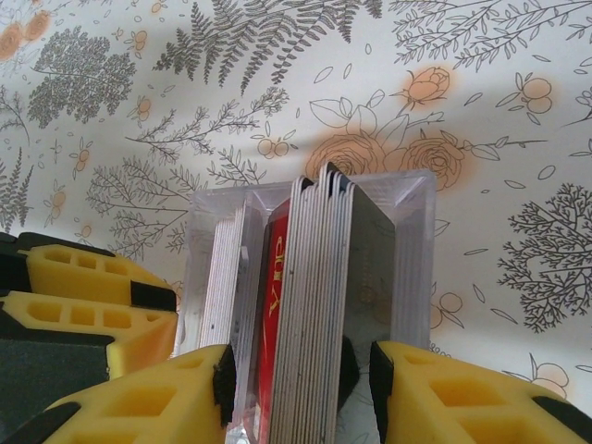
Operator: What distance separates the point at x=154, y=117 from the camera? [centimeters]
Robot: around 24.0 centimeters
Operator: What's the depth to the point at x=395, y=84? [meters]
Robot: around 0.178 meters
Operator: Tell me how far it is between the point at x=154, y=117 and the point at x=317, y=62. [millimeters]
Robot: around 116 millimeters
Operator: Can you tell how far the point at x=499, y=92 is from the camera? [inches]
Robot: around 6.2 inches
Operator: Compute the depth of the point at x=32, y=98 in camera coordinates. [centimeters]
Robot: around 30.3 centimeters
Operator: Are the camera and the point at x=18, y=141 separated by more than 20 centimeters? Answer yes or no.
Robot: yes
